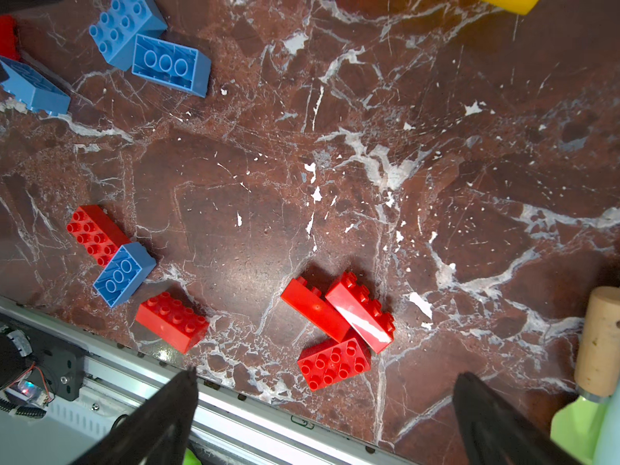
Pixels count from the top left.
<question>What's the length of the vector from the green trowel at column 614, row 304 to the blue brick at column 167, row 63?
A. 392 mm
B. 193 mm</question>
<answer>A</answer>
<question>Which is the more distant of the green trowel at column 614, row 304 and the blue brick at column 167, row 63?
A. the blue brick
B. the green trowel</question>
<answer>A</answer>
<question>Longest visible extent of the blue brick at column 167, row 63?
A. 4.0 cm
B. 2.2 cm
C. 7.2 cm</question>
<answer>C</answer>
